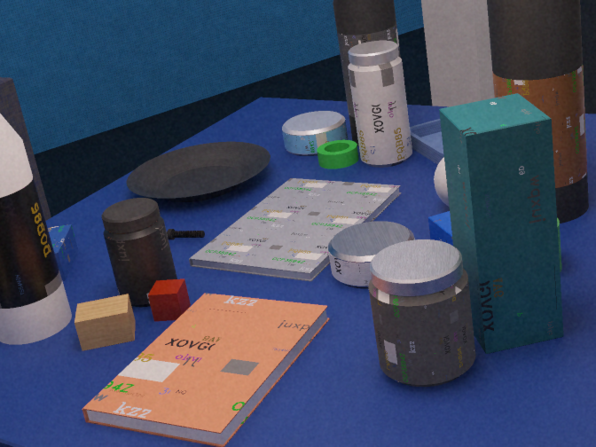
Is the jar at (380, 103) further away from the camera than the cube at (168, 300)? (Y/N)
Y.
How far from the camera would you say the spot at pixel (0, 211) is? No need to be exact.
0.93 metres.
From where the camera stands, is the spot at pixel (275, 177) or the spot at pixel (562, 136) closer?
The spot at pixel (562, 136).
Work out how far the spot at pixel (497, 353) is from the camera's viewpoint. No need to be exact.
0.84 metres.
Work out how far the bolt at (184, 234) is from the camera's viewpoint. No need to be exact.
1.14 metres.
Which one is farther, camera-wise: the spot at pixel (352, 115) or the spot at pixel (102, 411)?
The spot at pixel (352, 115).
